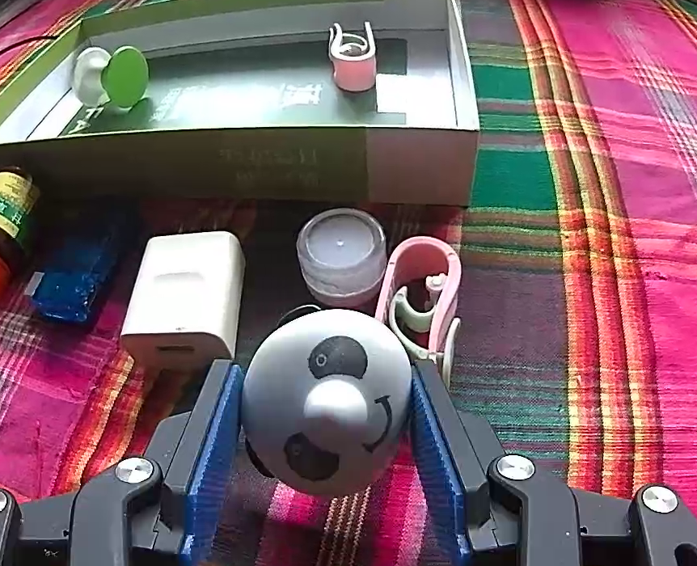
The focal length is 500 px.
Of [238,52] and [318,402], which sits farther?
[238,52]

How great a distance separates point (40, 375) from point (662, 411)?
0.660 feet

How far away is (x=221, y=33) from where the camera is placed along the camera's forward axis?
0.885 feet

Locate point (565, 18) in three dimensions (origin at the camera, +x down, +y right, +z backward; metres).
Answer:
(-0.176, 0.151, -0.281)

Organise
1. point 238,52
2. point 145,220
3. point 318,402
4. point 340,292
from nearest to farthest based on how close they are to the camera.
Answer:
1. point 318,402
2. point 340,292
3. point 145,220
4. point 238,52

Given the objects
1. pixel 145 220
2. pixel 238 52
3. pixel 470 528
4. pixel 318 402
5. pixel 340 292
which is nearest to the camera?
pixel 470 528

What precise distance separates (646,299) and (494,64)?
6.21 inches

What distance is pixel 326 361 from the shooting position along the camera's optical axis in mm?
111

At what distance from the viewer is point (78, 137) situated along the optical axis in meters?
0.167

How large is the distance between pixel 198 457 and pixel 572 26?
327 millimetres

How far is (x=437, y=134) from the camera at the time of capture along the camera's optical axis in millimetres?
154

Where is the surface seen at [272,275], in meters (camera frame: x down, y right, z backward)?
(-0.003, -0.025, -0.167)

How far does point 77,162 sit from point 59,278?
0.053 metres

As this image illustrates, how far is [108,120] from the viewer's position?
0.774 feet

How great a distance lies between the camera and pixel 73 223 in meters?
0.191

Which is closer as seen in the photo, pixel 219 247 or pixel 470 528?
pixel 470 528

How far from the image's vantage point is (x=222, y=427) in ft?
0.323

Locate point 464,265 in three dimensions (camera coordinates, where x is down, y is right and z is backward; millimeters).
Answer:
(-6, 39, -163)

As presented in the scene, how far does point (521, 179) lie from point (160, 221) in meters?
0.144

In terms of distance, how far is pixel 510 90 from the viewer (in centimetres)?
22.5

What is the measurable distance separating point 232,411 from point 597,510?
0.257 ft

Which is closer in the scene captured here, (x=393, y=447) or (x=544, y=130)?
(x=393, y=447)

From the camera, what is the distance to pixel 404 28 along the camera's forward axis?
0.259 meters
